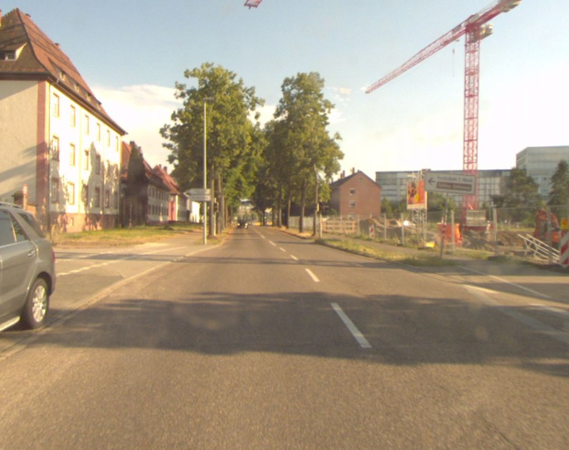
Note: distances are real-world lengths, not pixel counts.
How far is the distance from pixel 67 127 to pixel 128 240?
14381mm

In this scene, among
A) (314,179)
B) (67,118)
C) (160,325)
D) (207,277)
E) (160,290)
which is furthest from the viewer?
(314,179)

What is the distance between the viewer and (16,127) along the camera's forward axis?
32.8 metres

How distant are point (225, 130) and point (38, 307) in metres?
26.8

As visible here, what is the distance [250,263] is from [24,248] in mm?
10773

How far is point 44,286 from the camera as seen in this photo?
6.60 meters

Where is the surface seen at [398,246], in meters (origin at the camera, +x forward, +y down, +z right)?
(27.30, 1.17, 6.09)

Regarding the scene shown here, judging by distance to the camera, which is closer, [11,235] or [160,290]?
[11,235]

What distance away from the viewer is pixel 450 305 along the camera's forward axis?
30.7 feet

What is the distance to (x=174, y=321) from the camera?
771cm

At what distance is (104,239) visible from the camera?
2806 centimetres

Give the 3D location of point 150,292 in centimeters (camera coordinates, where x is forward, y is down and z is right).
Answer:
(1060, 153, -310)

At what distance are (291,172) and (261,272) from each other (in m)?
35.9

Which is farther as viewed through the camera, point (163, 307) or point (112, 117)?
point (112, 117)

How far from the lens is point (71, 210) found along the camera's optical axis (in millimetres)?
38530

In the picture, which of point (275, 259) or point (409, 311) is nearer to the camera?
point (409, 311)

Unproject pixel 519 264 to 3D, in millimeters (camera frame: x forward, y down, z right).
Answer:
(17393, 1352, 7940)

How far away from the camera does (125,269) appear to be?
14.5 metres

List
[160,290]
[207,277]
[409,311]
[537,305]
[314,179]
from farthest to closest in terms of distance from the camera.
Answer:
[314,179] → [207,277] → [160,290] → [537,305] → [409,311]

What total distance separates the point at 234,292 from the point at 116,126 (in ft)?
152

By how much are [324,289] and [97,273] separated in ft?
22.1

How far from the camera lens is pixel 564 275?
14.4 meters

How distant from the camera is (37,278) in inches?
249
